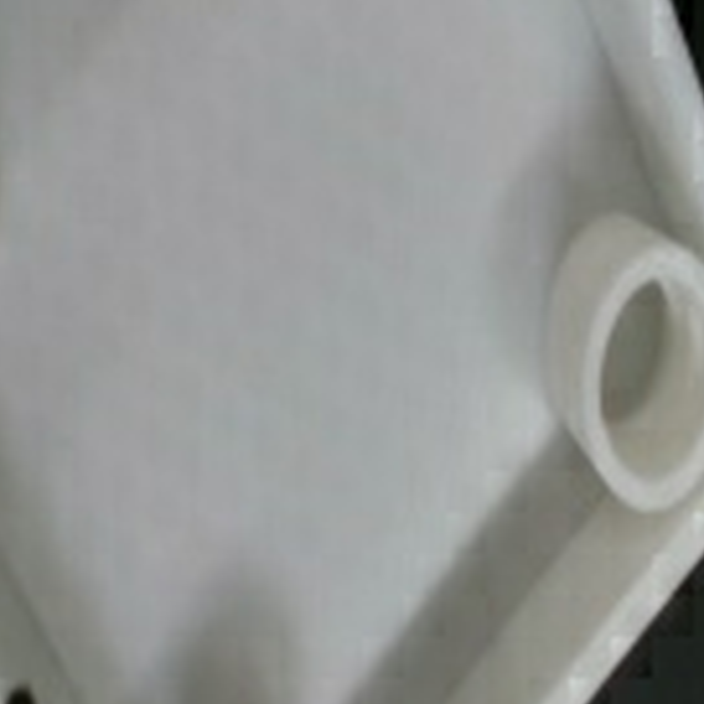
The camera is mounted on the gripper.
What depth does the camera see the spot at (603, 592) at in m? 0.190
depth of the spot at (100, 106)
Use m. 0.182
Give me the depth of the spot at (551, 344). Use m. 0.195
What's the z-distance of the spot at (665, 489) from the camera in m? 0.178
